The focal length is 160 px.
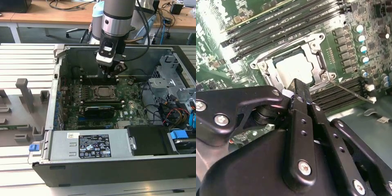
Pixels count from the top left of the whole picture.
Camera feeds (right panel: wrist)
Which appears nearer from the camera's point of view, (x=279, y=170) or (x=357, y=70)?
(x=279, y=170)

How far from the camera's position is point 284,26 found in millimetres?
194

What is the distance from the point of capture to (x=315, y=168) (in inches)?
2.57

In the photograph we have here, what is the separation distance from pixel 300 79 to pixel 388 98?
0.138 m

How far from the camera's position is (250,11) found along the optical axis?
0.186 m

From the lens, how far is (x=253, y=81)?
0.227 m

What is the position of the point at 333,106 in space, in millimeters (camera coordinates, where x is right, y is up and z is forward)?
(61, -13, 252)

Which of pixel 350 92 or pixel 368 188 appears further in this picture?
pixel 350 92

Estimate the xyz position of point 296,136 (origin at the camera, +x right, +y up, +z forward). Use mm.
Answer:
(1, -18, 77)

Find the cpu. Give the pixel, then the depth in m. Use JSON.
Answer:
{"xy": [294, 67], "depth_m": 0.213}

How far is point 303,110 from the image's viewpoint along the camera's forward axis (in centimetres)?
11.2

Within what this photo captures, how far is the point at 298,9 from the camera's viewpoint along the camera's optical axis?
187 mm

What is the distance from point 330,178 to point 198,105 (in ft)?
0.218

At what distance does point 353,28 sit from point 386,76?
0.271 feet

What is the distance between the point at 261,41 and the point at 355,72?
136 mm

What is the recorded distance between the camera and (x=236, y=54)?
207 millimetres

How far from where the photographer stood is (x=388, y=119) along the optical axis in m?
0.216

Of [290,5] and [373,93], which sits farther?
[373,93]
